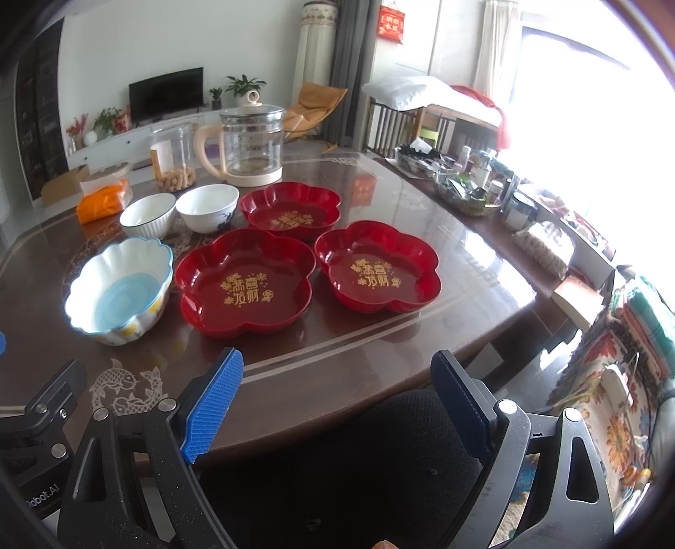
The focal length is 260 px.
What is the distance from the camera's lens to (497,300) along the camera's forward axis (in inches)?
14.48

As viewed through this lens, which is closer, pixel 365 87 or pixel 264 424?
pixel 264 424

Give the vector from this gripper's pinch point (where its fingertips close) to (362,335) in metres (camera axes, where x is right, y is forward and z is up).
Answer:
(0.032, 0.172, -0.030)

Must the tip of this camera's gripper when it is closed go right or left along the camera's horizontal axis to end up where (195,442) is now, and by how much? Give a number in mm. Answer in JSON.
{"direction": "left", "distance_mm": 44}

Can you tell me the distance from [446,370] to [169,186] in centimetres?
64.8

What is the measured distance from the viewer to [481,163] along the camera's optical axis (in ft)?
2.637

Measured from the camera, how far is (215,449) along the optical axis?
185mm

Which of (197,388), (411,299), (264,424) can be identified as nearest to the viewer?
(197,388)

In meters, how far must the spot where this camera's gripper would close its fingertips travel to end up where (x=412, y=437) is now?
0.122

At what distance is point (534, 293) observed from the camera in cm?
39.5

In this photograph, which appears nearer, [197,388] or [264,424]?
[197,388]

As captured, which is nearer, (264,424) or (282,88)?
(264,424)

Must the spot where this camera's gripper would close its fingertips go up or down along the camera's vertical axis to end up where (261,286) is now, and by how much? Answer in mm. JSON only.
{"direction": "up", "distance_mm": 28}

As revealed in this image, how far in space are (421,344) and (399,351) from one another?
0.102 feet

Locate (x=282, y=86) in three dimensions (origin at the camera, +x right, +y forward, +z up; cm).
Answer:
(-58.4, 231.7, 218.7)

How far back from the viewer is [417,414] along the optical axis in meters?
0.200

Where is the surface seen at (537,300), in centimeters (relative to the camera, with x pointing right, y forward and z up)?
(51.7, 51.1, -5.3)

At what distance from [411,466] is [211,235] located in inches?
16.86

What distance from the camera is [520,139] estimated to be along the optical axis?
7.022 feet

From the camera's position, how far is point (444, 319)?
33.0cm

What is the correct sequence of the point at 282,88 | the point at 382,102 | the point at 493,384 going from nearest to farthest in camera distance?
1. the point at 493,384
2. the point at 382,102
3. the point at 282,88

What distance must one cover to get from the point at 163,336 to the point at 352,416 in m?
0.236

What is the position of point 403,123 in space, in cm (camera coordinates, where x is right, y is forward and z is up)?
(62.7, 200.4, 141.1)

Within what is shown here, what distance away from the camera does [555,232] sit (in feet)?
1.996

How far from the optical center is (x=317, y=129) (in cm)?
252.5

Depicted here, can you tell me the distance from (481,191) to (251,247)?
775mm

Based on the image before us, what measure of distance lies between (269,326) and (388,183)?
534 mm
